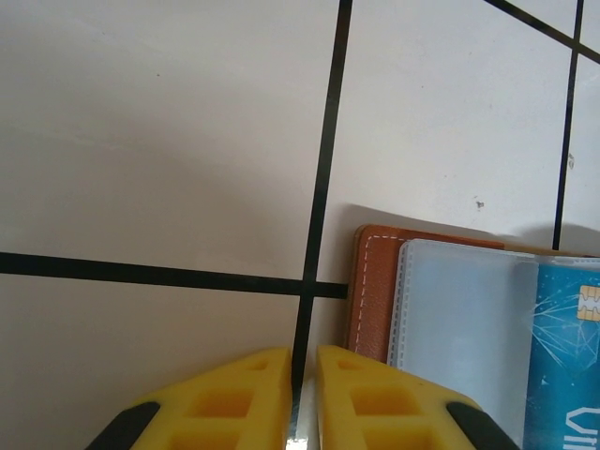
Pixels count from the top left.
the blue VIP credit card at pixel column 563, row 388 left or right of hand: right
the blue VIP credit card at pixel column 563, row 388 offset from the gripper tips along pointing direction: 12 millimetres
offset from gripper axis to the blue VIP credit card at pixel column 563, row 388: right by 82 millimetres, down by 24 millimetres
